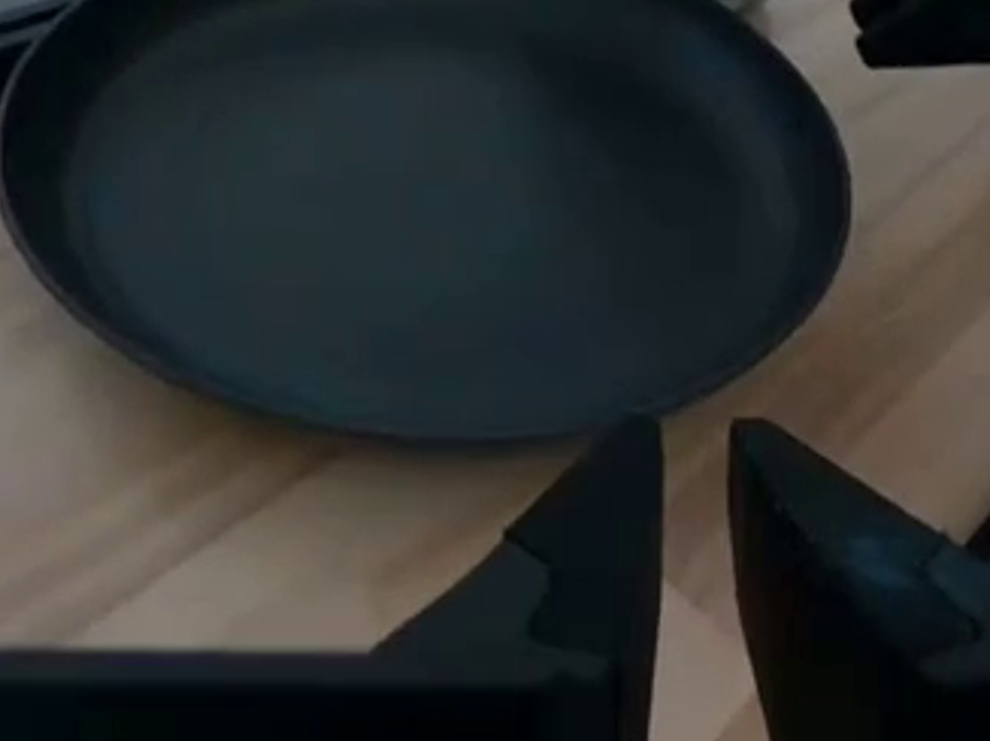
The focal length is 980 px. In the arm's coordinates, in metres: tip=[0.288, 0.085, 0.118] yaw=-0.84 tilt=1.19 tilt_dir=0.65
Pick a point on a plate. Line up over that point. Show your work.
Plate: pixel (401, 170)
Spot straight below the gripper: below the image
Error right in the image: about -0.061 m
Error up in the image: about 0.187 m
Image right, in the arm's axes = (cos(yaw), sin(yaw)) = (cos(-0.84), sin(-0.84)) = (0.667, -0.745)
Image up, in the arm's axes = (-sin(yaw), cos(yaw)) = (0.745, 0.667)
Move = error right * image right + error up * image up = -0.061 * (0.667, -0.745) + 0.187 * (0.745, 0.667) = (0.099, 0.170) m
Goal = tip + move = (0.288, 0.085) + (0.099, 0.170) = (0.387, 0.255) m
Distance to move = sqrt(0.099^2 + 0.170^2) = 0.197 m
Already lined up (within 0.02 m)? 0.197 >= 0.02, so no
